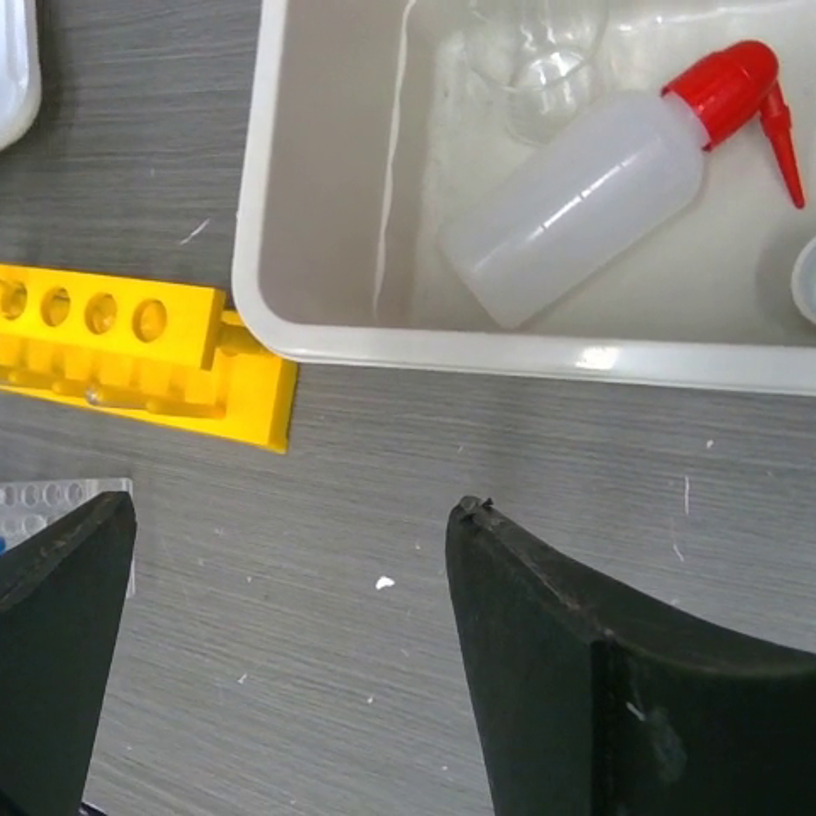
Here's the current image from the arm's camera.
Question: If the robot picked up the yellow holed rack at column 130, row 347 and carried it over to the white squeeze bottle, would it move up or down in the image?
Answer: Up

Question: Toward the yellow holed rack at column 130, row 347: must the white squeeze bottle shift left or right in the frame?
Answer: Left

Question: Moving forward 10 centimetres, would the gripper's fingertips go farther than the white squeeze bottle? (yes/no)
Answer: No

